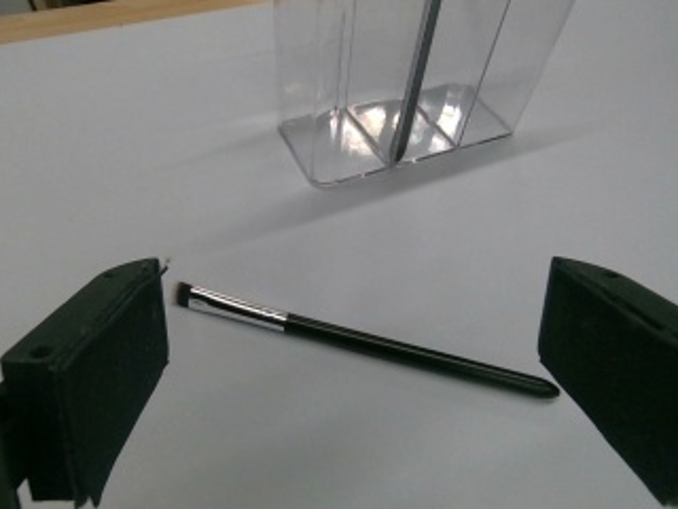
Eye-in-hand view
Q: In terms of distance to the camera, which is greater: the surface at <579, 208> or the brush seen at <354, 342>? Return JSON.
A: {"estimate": "surface at <579, 208>"}
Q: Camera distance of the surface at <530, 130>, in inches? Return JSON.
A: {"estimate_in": 10.8}
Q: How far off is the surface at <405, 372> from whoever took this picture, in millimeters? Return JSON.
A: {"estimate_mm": 173}
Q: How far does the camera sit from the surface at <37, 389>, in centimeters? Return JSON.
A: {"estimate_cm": 5.8}
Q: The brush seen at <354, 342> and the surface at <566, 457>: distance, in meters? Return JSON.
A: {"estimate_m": 0.080}
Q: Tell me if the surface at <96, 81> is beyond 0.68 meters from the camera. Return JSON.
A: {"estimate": false}
